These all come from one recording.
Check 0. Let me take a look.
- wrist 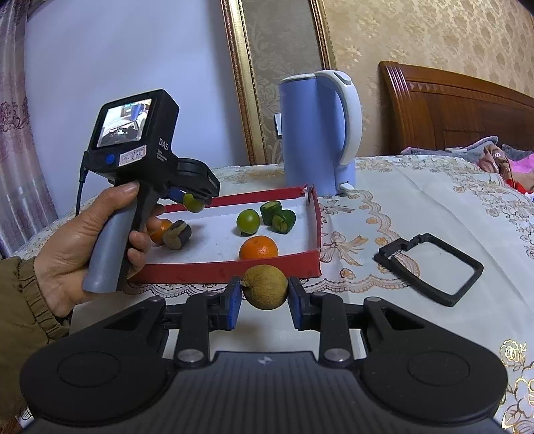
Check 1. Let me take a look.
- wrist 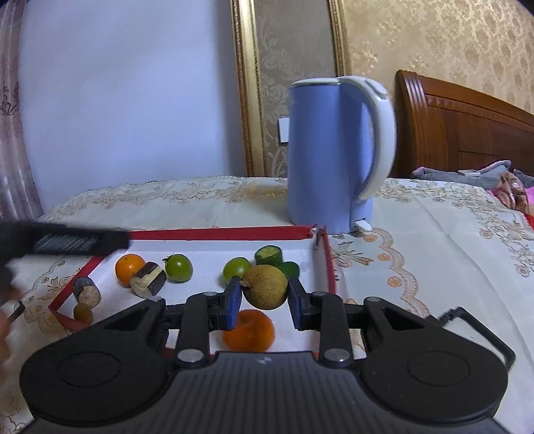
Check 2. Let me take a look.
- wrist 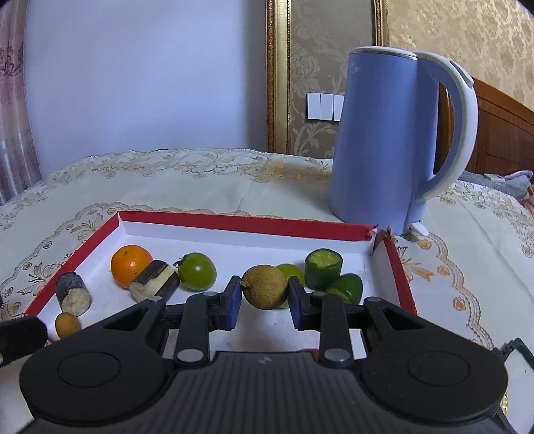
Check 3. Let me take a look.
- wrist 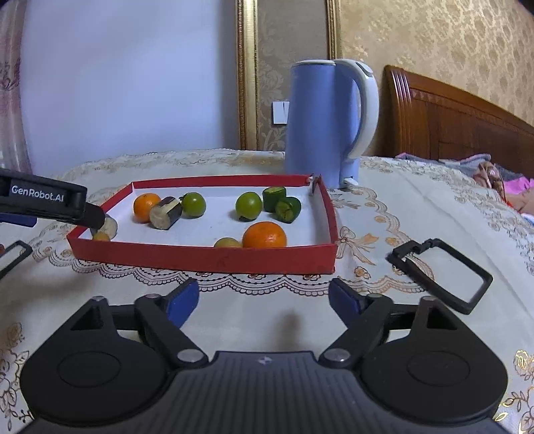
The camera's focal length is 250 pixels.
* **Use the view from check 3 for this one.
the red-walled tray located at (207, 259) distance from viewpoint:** 22.8 cm.
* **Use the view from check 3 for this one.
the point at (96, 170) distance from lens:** 62.3 cm.
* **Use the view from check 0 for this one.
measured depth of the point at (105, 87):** 90.5 cm.
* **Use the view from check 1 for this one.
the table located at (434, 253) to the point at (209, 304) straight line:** 33.2 cm.
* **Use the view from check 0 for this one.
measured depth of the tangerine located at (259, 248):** 27.7 cm.
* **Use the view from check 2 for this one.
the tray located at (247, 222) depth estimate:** 26.5 cm.
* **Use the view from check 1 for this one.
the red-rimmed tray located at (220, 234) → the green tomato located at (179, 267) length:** 8.3 cm.
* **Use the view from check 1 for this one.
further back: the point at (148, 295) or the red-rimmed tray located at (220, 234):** The red-rimmed tray located at (220, 234).
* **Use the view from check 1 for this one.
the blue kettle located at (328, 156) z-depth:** 33.1 cm.
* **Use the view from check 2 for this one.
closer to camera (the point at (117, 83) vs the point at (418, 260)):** The point at (418, 260).
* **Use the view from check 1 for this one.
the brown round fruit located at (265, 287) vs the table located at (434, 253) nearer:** The brown round fruit.
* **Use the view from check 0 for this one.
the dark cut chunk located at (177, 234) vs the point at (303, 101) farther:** The point at (303, 101).
